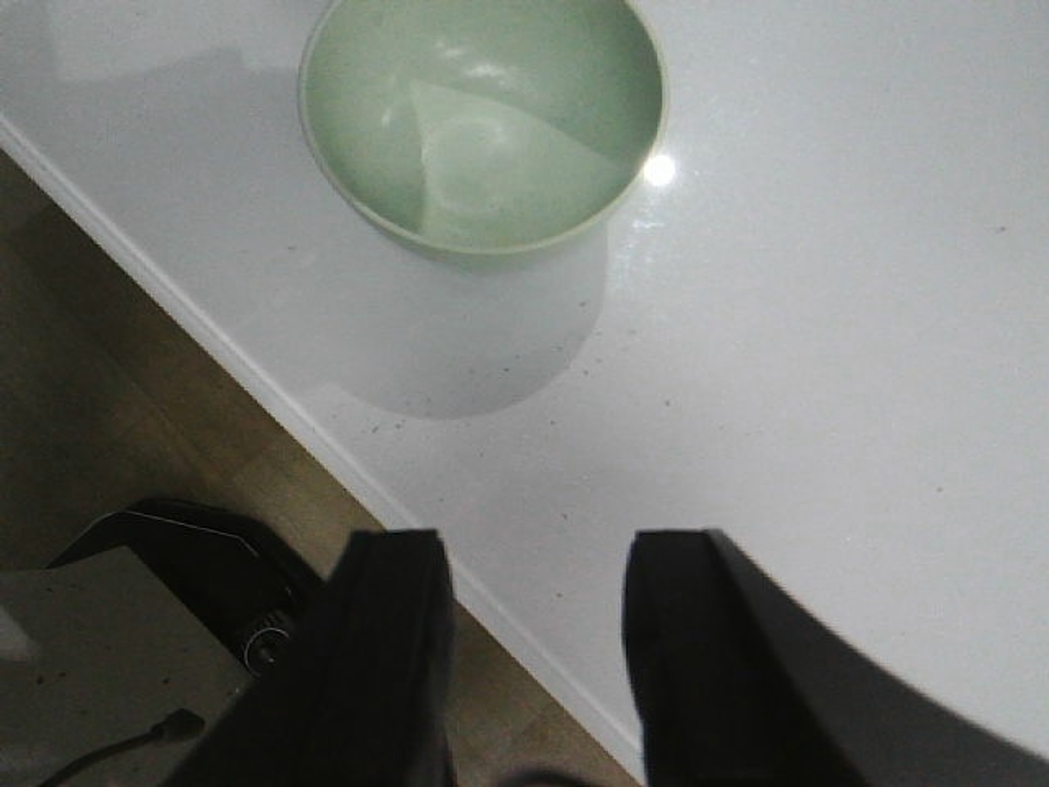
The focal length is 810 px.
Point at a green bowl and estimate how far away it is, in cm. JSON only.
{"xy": [482, 127], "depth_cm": 34.5}
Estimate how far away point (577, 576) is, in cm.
30.7
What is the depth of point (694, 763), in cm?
7.1
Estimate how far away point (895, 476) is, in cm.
32.3
